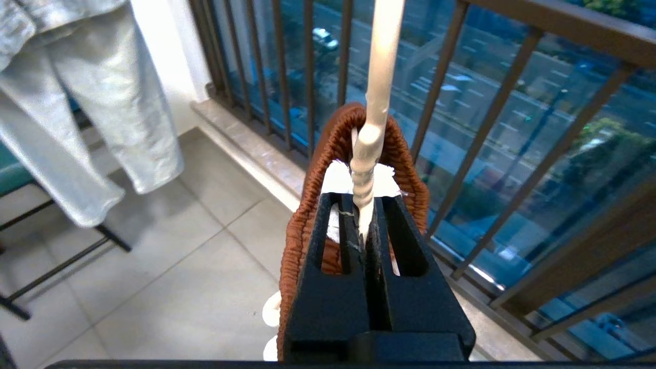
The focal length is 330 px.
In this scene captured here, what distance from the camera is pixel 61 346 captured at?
123.3 centimetres

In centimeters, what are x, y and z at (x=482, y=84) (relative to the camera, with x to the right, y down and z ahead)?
(29.3, -19.9, 63.0)

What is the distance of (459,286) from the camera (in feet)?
3.310

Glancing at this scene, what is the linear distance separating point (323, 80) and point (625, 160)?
0.728 meters

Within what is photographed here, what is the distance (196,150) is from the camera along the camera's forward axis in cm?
183.3

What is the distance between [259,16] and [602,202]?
101.3 centimetres

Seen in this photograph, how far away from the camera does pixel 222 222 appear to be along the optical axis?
1560mm

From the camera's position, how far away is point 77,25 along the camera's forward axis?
2.355 feet

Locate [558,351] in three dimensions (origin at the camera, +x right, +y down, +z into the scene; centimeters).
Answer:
(62.6, 44.7, 89.3)

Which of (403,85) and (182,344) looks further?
(182,344)

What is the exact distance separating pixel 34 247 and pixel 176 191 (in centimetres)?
65.5

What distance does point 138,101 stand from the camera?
0.927 meters

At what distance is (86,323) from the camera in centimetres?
128.2

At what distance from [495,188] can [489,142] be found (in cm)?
12.5

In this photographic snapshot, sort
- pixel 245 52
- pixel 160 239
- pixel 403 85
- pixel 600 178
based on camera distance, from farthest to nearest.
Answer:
1. pixel 160 239
2. pixel 245 52
3. pixel 403 85
4. pixel 600 178

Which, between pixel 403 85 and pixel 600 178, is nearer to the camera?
pixel 600 178

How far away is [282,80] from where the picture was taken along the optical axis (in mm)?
1117

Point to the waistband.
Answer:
(313,205)

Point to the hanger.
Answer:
(380, 77)
